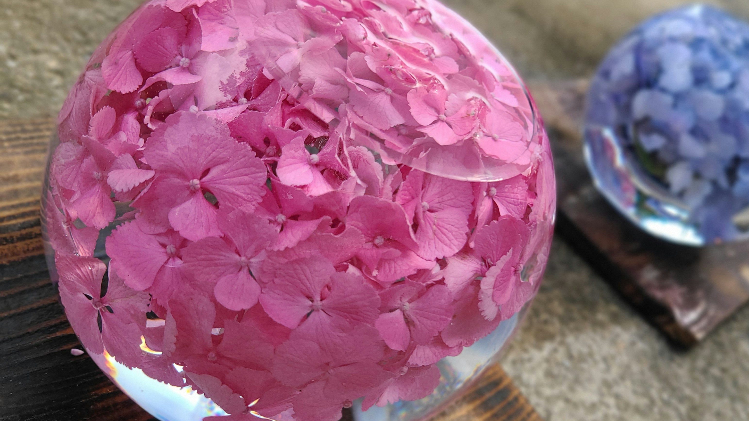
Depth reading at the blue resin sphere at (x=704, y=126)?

411mm

